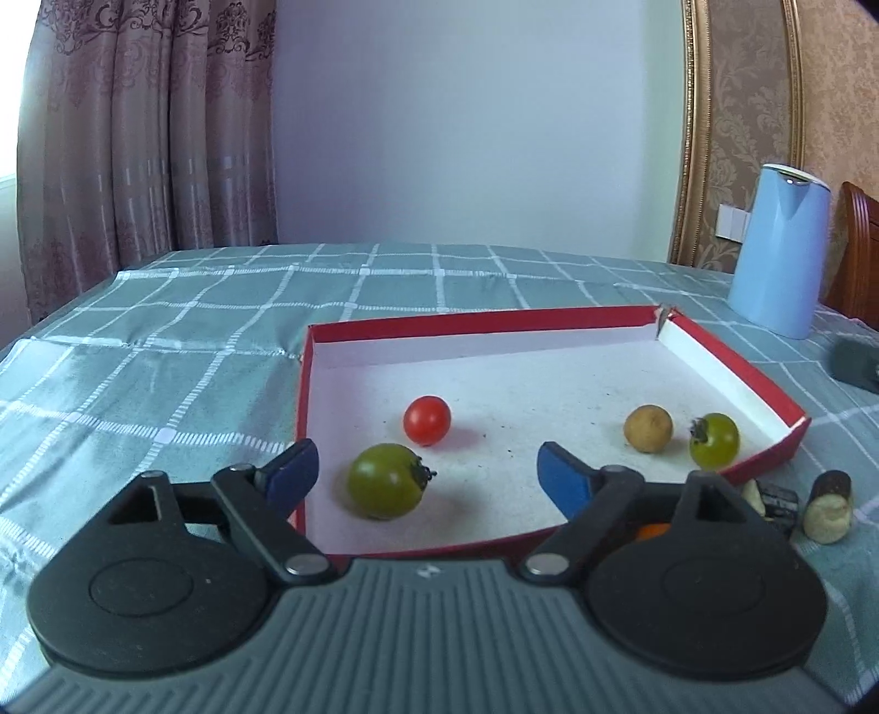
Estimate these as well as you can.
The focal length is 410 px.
Prompt: 7 centimetres of clearance, enough for the big green tomato at pixel 387,482?
Response: Yes

